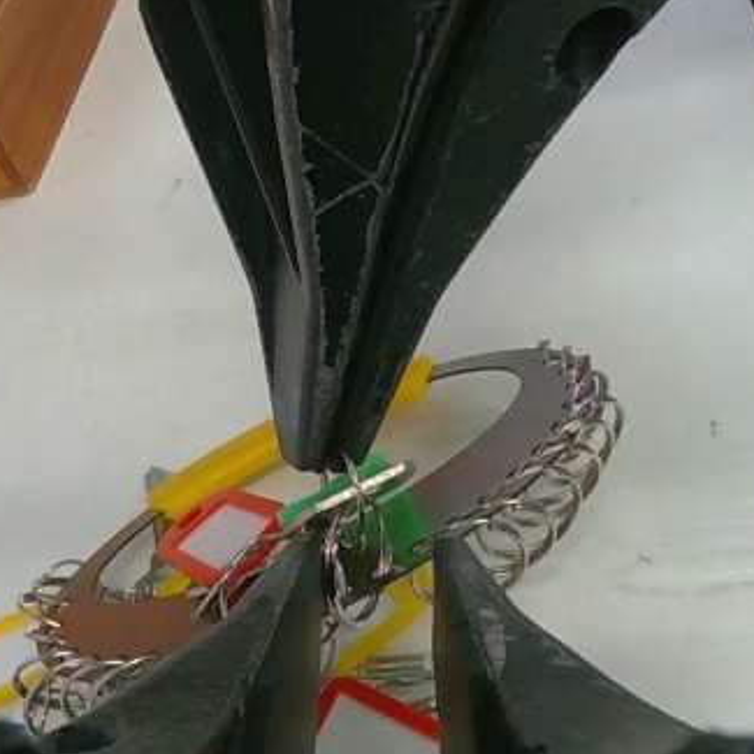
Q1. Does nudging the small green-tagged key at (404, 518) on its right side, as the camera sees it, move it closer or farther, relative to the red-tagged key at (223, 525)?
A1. closer

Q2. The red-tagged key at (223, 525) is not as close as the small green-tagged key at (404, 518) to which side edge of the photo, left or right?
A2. right

